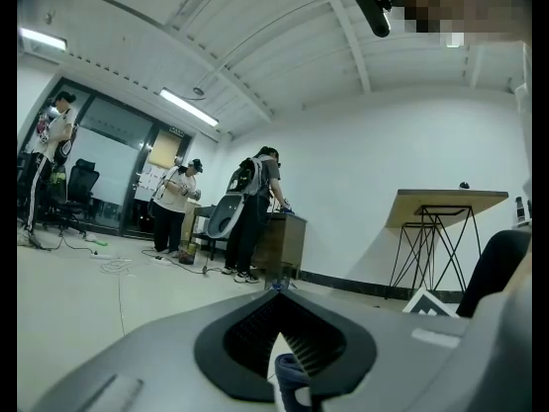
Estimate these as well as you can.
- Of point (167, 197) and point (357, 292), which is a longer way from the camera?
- Looking at point (167, 197) and point (357, 292), the one further back is point (167, 197).
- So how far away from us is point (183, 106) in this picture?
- From the viewpoint of this photo, point (183, 106) is 216 centimeters away.
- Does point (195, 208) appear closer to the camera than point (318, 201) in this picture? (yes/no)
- No
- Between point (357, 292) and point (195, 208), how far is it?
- The vector from point (195, 208) to point (357, 292) has a length of 292 centimeters.
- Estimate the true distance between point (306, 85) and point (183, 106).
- Straight-line distance, point (306, 85) to point (183, 106): 213 centimeters.
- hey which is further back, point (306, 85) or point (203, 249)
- Out of point (306, 85) and point (203, 249), the one further from the camera is point (203, 249).
